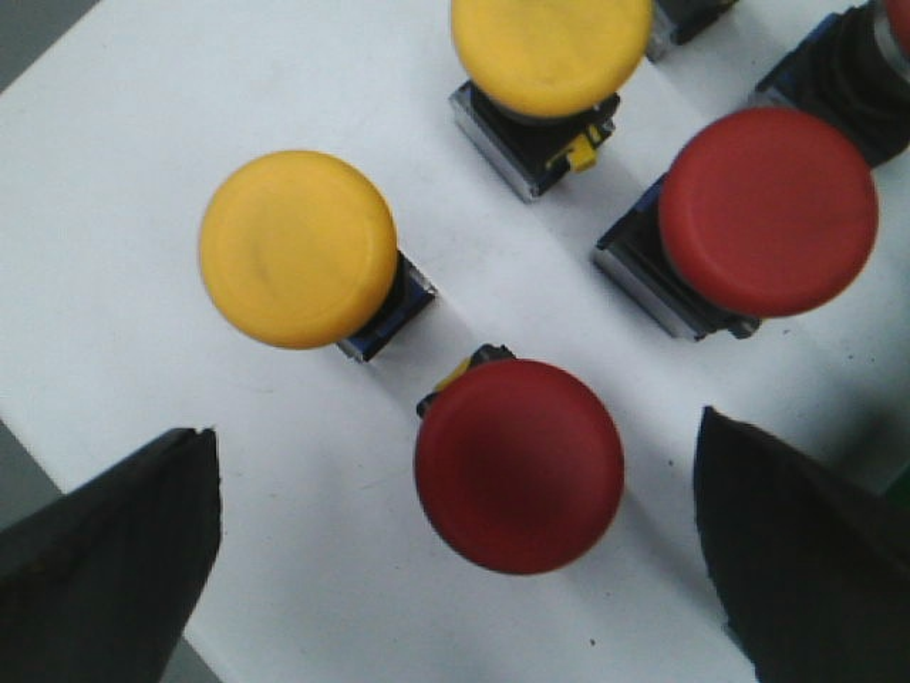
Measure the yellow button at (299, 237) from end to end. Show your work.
Real span ≈ 3.7 cm
Edge pixels: (299, 151), (299, 347)
Apparent span = 347 − 151 = 196 px
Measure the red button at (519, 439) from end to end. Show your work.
Real span ≈ 3.8 cm
Edge pixels: (519, 360), (519, 572)
Apparent span = 572 − 360 = 212 px
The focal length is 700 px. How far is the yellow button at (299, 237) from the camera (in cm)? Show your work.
Distance = focal length × real span ÷ apparent span = 700 × 3.7 ÷ 196 = 13.2 cm
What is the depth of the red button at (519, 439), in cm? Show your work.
Distance = focal length × real span ÷ apparent span = 700 × 3.8 ÷ 212 = 12.5 cm
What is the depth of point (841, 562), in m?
0.079
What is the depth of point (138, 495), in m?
0.085
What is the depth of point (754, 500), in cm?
9.7
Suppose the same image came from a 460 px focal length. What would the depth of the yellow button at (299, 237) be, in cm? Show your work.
Distance = focal length × real span ÷ apparent span = 460 × 3.7 ÷ 196 = 8.7 cm
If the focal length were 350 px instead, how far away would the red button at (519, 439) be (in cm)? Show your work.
Distance = focal length × real span ÷ apparent span = 350 × 3.8 ÷ 212 = 6.3 cm
